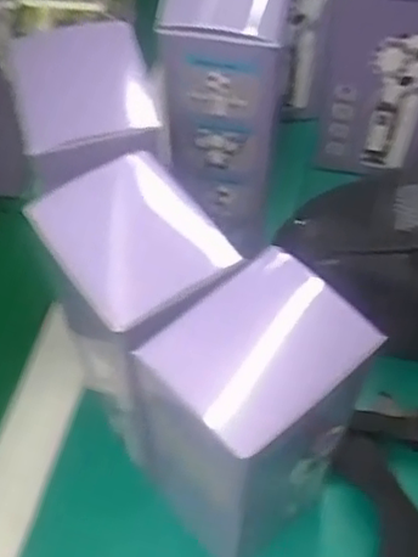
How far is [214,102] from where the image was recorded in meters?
0.429

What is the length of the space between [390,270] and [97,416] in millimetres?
206

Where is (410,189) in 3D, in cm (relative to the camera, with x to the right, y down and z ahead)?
(13.7, -5.9, 50.7)

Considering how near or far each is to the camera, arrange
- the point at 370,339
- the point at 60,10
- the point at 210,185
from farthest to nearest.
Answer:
1. the point at 60,10
2. the point at 210,185
3. the point at 370,339

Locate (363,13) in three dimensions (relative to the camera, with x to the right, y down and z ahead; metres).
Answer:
(0.099, -0.166, 0.493)

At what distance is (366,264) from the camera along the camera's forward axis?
454 millimetres

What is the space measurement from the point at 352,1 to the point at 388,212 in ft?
0.434

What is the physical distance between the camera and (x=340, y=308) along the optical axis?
29.7cm

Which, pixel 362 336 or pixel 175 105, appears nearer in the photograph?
pixel 362 336

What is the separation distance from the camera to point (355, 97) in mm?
544

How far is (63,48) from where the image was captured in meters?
0.427

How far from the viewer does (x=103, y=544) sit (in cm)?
44.4

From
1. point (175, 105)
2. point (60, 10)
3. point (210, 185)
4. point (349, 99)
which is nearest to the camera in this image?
point (175, 105)

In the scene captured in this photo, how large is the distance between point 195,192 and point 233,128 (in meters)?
0.063

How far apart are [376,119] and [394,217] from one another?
103mm

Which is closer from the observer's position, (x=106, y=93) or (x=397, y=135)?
(x=106, y=93)

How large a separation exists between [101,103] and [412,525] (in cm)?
31.5

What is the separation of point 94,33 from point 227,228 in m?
0.155

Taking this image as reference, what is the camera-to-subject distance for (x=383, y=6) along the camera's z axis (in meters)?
0.484

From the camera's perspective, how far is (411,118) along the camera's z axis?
0.547 meters

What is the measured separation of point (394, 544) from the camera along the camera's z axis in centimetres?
41.7

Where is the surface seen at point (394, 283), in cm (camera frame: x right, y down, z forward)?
(11.2, 0.4, 44.5)

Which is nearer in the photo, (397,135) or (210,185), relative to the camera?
(210,185)
